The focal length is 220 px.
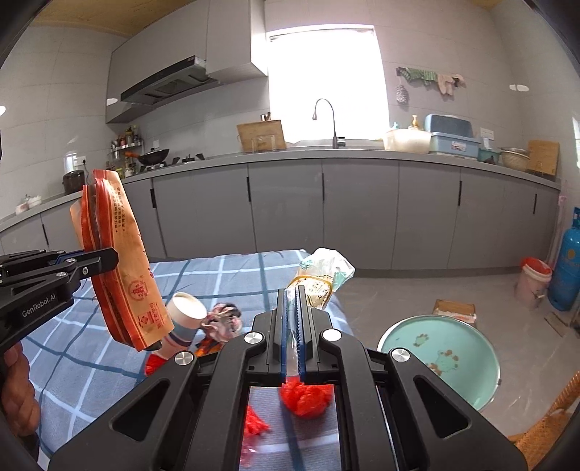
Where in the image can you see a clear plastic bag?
(322, 272)

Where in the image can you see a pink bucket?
(531, 279)

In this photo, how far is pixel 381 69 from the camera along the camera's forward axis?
49.90 inches

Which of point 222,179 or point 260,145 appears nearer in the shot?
point 222,179

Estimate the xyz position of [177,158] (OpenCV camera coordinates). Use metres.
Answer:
(-0.861, -0.626, 1.536)

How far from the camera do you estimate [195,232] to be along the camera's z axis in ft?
4.84

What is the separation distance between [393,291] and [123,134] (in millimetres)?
2933

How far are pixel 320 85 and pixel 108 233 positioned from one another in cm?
180.2

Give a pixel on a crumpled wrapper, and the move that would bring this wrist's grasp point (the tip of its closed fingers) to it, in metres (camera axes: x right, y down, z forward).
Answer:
[225,319], offset (-0.084, 0.073, 0.148)

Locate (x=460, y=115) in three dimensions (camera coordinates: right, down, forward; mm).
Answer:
(1423, -1009, 1212)

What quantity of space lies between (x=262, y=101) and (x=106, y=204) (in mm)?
1800

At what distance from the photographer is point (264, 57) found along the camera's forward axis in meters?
1.33

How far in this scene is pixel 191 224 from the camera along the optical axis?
4.785ft

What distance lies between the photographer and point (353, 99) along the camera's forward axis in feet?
4.67

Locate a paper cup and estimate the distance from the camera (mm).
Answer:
[185,319], 246 mm

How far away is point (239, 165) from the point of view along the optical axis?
4.066 feet

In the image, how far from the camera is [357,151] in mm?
1064

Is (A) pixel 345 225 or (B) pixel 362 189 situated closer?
(B) pixel 362 189

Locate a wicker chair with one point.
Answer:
(551, 424)

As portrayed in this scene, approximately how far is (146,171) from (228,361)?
6.028ft

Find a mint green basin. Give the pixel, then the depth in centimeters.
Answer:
[439, 358], 31.6 centimeters

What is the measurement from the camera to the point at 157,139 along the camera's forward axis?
187.8 centimetres
